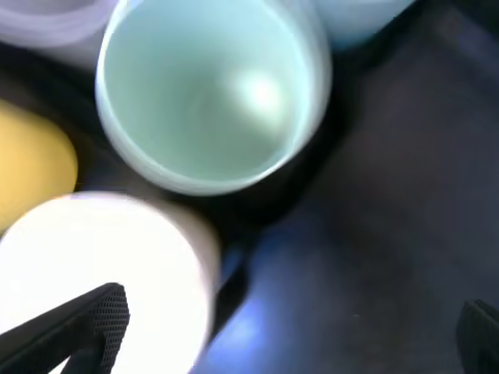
### i need the depth for the yellow cup
A: 662 mm
B: 142 mm
C: 307 mm
B

### Is the yellow cup located on the left relative to the gripper in this image?
A: No
B: Yes
B

### which way in the cam pic up or down so the jaws face the yellow cup
A: down
B: up
B

